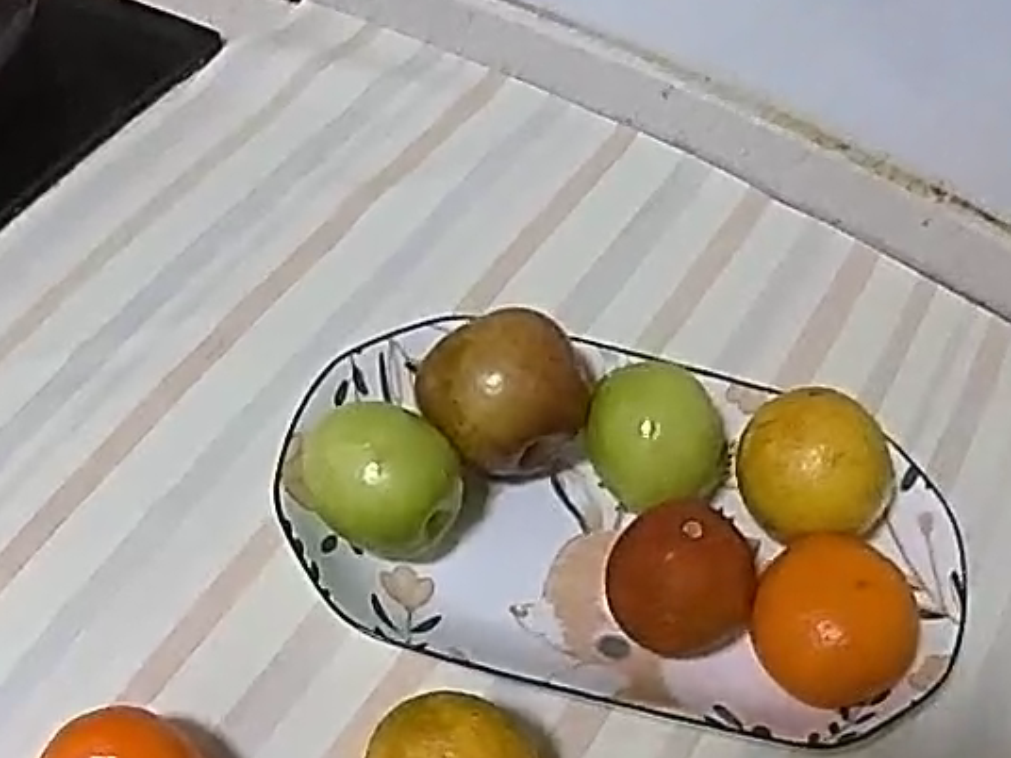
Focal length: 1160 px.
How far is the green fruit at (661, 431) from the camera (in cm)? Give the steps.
Actual span ≈ 5.4 cm
Edges: (587, 449), (721, 418)
Span in the image = sqrt((721 - 587)^2 + (449 - 418)^2) = 138 px
Distance from the camera = focal length * actual span / span in the image = 1160 * 5.4 / 138 = 45.4 cm
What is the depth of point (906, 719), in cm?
43.7
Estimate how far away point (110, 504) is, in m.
0.467
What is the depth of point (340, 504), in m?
0.418
